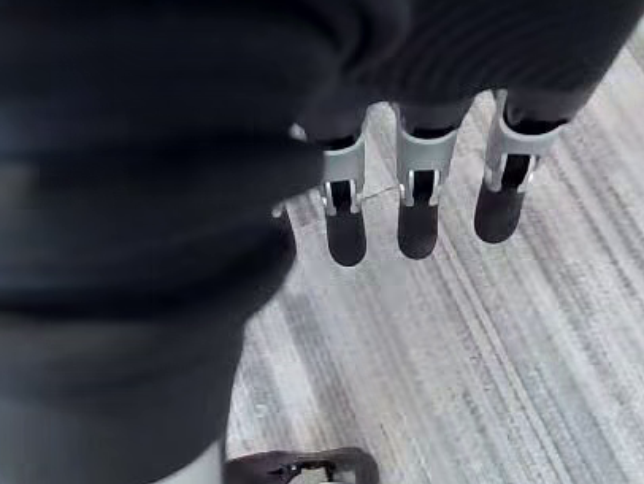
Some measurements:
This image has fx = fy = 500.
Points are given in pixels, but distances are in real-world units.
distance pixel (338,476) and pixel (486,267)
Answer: Approximately 25.9 cm
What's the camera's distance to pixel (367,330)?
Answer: Approximately 51.9 cm
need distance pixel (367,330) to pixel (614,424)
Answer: Approximately 25.7 cm
